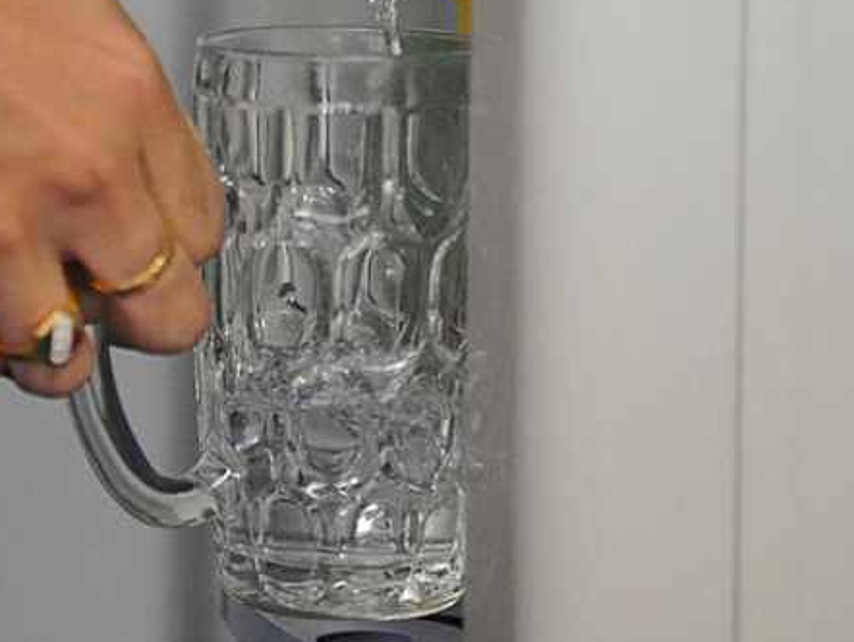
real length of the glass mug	14.7 cm
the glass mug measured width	9.0 cm
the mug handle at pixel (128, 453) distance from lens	64.4 cm
